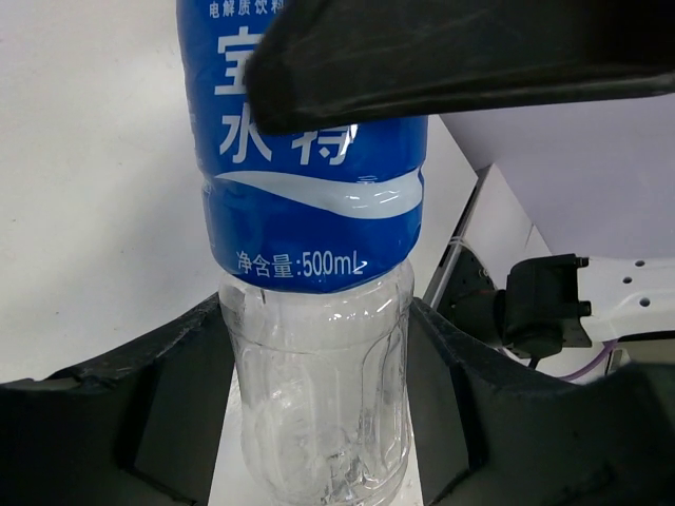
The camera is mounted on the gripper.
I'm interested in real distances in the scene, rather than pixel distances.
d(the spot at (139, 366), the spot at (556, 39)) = 9.6 centimeters
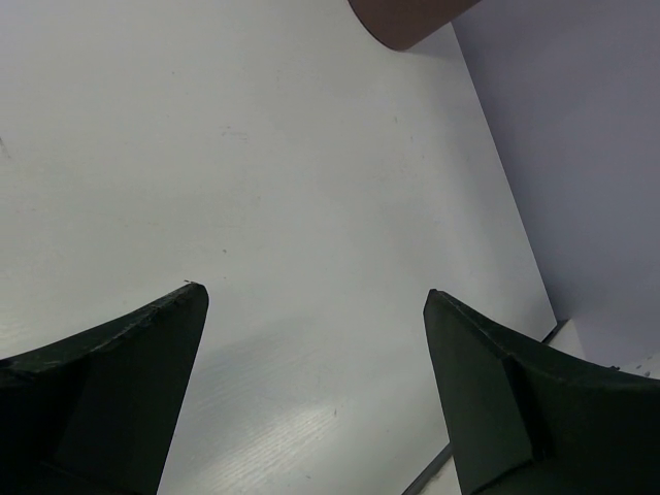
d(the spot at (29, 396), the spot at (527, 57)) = 85.2 centimeters
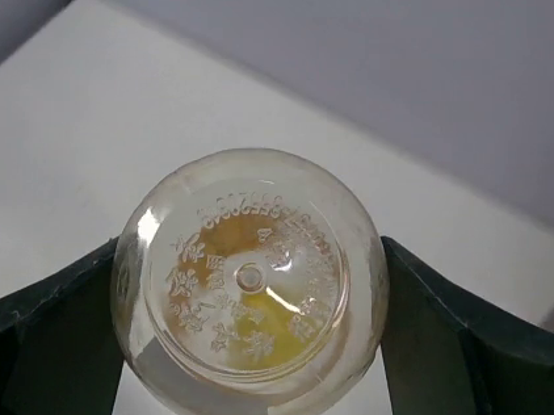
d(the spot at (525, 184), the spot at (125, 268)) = 47.3 centimeters
